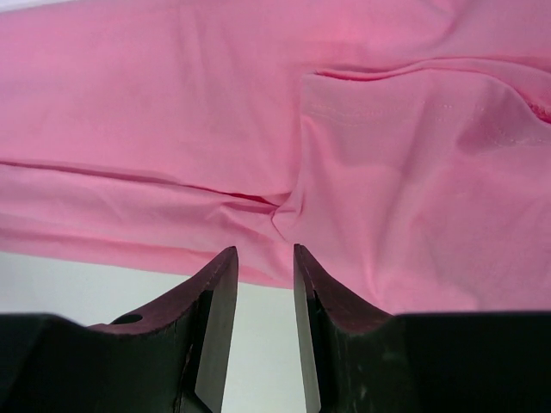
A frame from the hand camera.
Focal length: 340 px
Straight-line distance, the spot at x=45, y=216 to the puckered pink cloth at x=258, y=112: 20 cm.
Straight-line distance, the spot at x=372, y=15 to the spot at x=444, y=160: 9 cm.
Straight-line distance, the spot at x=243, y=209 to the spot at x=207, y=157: 4 cm.
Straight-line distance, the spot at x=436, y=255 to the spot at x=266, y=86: 14 cm.
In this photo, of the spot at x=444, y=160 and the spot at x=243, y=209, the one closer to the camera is the spot at x=444, y=160.
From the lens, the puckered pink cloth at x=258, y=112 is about 20 cm away.
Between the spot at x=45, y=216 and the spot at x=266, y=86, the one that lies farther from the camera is the spot at x=45, y=216.
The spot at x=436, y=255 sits 20 cm from the camera.
